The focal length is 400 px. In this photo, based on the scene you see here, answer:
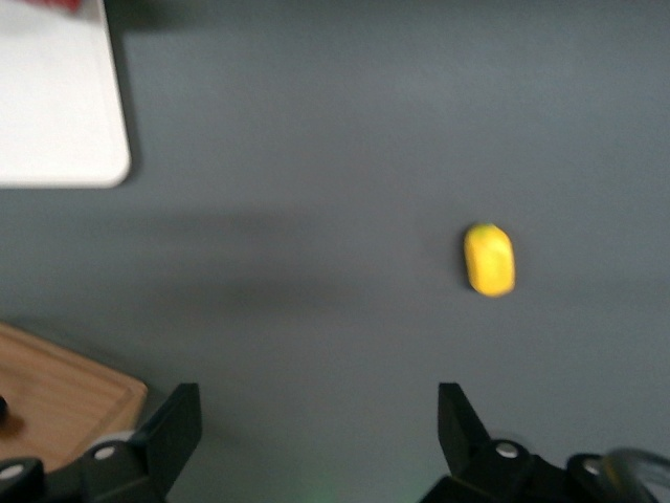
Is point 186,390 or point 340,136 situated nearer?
point 186,390

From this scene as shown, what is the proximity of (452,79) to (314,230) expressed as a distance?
0.215m

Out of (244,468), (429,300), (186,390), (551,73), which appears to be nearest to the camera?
(186,390)

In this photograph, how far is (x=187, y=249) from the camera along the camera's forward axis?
18.79 inches

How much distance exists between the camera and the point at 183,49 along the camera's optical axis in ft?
1.339

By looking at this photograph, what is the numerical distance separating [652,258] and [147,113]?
0.588m

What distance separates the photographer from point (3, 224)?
0.476 m

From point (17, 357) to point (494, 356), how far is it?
0.587 metres

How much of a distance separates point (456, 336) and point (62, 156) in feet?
1.657

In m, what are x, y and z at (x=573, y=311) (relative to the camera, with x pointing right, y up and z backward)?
(0.282, -0.072, -0.484)

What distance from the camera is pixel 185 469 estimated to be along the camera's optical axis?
0.585 metres

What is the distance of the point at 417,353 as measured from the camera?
20.10 inches

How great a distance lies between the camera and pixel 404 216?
0.454m

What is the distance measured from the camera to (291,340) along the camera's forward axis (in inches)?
20.10

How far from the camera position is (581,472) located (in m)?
0.087

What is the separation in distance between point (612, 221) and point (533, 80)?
0.599ft

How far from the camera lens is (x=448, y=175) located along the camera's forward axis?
438mm

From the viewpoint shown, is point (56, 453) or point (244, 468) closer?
point (56, 453)

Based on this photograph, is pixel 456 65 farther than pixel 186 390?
Yes

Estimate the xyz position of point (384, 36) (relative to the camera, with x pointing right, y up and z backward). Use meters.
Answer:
(0.044, 0.214, -0.397)

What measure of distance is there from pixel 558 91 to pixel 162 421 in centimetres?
45.3

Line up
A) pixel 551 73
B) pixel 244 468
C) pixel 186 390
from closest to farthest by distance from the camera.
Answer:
pixel 186 390, pixel 551 73, pixel 244 468

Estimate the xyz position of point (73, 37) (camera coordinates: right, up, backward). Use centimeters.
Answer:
(-27.1, 21.9, -40.7)
